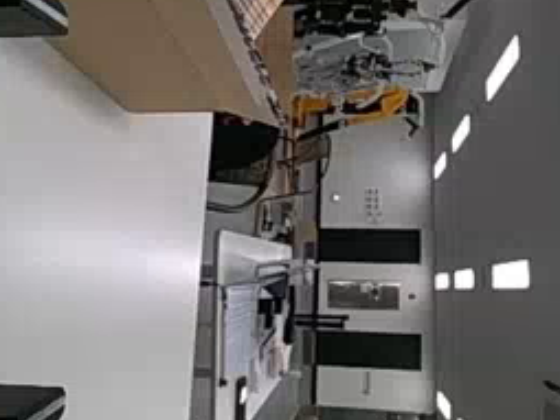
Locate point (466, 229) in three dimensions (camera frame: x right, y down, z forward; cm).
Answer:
(287.0, 30.3, 718.3)

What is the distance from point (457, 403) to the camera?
24.501ft

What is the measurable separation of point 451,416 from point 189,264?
8.77 meters

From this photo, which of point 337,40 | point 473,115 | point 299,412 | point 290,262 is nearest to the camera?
point 290,262

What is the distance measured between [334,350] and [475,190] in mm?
4769

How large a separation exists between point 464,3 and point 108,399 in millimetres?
3164

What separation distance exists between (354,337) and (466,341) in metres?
3.14

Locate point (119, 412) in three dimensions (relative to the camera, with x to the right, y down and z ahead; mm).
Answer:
(-167, 212, 502)

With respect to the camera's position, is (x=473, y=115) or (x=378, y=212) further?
(x=378, y=212)

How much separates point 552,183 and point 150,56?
175.54 inches

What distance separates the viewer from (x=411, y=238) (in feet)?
32.82

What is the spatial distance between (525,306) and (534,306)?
8.76 inches

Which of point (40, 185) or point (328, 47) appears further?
point (328, 47)

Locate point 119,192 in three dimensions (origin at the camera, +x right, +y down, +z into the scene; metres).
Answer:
(-0.164, -0.018, 0.494)

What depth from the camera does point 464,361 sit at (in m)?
7.11

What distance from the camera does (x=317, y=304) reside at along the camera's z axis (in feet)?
33.04

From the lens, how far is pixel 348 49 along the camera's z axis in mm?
4686

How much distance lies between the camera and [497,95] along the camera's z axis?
18.605 ft

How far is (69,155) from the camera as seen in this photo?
0.41 metres

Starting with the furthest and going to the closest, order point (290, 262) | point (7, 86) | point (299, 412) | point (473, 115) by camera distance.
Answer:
point (299, 412), point (473, 115), point (290, 262), point (7, 86)

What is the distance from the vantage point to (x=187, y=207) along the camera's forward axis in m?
0.68

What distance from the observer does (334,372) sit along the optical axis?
31.906ft

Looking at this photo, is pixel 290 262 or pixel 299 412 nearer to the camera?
pixel 290 262
